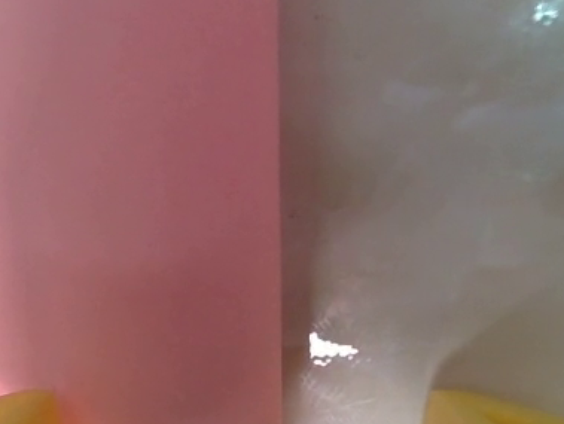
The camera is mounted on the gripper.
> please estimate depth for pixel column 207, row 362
Approximately 101 millimetres.
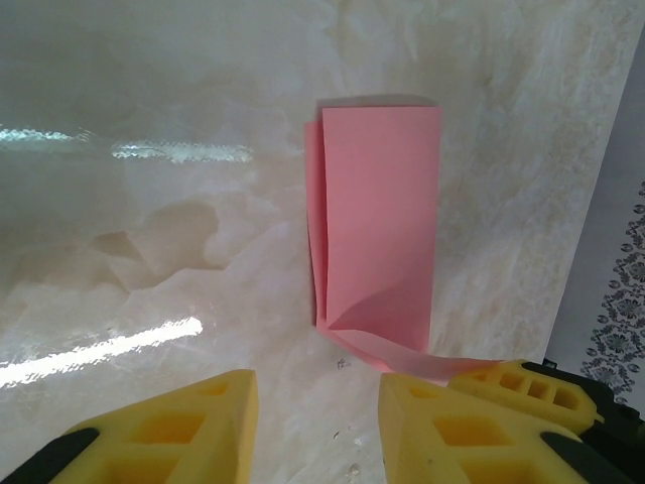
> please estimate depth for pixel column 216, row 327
Approximately 152 millimetres.
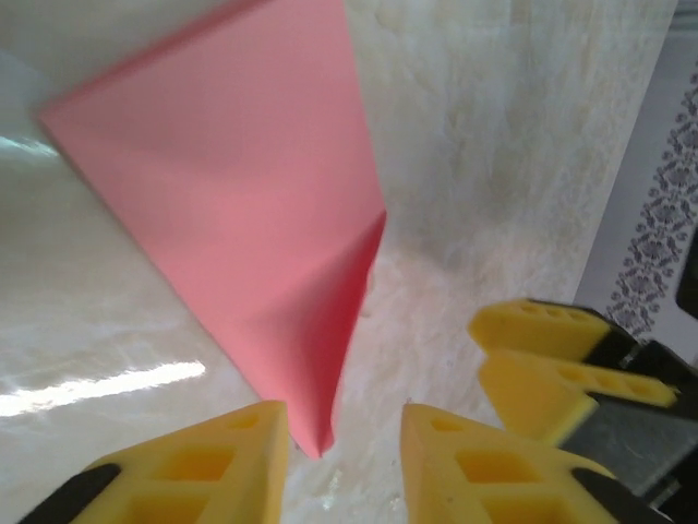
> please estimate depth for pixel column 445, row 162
Approximately 234 millimetres.
